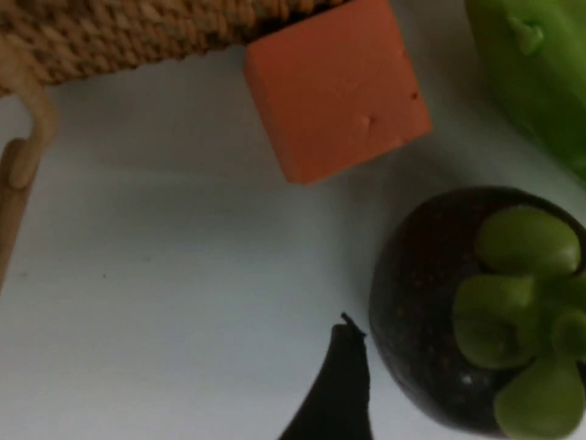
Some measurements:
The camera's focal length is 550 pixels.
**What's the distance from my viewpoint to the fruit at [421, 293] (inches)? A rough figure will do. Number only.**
5

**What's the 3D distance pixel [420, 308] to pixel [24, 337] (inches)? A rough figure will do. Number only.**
4

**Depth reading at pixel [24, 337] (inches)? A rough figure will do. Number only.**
6

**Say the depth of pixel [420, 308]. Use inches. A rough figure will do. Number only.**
5

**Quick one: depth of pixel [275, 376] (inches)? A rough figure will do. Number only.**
6

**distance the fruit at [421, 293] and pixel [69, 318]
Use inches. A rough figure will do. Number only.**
4

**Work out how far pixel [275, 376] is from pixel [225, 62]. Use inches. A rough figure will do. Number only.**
4

